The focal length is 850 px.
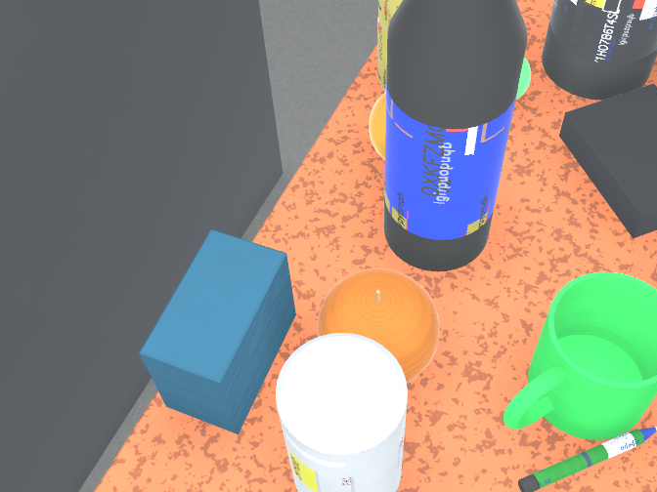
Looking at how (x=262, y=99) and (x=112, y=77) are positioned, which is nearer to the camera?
(x=112, y=77)

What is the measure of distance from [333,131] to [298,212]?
0.275 feet

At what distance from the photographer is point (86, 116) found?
96.0 cm

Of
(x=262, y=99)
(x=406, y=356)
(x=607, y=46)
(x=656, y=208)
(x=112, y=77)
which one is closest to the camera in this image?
(x=406, y=356)

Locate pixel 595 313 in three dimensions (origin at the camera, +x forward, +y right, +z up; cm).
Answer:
(53.9, 16.9, -4.3)

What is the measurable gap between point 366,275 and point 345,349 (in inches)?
3.85

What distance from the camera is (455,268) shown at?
1.965ft

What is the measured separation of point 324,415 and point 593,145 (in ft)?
1.066

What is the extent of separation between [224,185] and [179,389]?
0.886 m

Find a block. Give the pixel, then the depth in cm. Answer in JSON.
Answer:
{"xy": [221, 330], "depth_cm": 48.9}

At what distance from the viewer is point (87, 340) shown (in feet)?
3.731

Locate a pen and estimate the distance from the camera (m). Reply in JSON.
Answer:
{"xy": [585, 459], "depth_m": 0.510}

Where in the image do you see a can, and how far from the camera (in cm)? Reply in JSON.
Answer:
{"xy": [343, 415], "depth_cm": 41.2}

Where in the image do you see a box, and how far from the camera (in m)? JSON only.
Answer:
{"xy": [646, 160], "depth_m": 0.611}

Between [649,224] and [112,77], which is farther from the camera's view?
[112,77]

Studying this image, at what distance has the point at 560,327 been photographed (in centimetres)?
54.6

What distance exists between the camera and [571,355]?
0.554 metres

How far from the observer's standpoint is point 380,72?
68.5 centimetres

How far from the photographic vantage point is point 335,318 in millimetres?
510

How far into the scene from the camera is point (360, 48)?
5.821 feet

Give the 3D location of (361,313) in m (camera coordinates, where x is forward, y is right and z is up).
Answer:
(0.503, 0.019, -0.040)
